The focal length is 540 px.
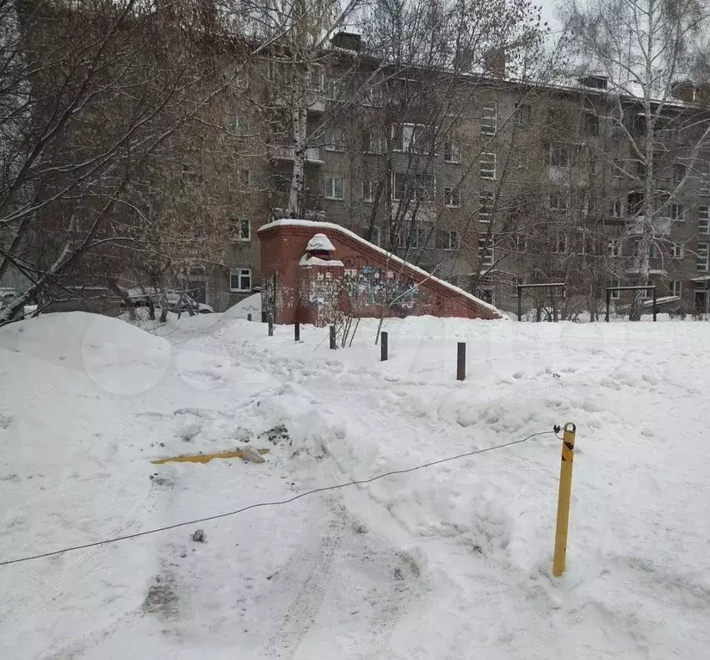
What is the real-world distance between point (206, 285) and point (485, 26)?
19.5 metres

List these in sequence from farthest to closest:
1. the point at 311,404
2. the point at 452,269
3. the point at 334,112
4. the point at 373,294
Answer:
the point at 452,269, the point at 334,112, the point at 373,294, the point at 311,404

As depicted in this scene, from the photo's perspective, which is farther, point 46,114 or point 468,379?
point 468,379

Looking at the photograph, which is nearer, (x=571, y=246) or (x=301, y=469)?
(x=301, y=469)

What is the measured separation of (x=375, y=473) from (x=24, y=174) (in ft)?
16.4

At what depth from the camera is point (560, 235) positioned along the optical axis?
2428 centimetres

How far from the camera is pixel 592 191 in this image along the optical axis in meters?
24.8

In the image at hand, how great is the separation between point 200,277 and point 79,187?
2078 centimetres

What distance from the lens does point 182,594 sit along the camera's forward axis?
10.9 ft

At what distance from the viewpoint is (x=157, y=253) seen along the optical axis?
12039 mm

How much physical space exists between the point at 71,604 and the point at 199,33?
5675 mm

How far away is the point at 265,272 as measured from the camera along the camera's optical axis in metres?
17.2

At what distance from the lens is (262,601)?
3.27 metres

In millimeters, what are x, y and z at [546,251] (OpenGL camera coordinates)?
(8707, 3553, -24391)

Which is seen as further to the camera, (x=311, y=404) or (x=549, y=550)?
(x=311, y=404)

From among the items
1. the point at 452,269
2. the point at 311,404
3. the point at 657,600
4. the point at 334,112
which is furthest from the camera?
the point at 452,269

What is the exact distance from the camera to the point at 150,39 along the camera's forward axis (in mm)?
6016

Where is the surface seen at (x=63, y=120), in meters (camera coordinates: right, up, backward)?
(-3.03, 2.18, -5.59)

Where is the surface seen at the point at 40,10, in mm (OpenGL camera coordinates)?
(-3747, 3798, -6395)

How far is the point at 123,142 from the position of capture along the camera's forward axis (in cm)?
627

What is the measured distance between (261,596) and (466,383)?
4821 mm

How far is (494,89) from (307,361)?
17893 mm

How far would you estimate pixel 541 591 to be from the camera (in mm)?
3219
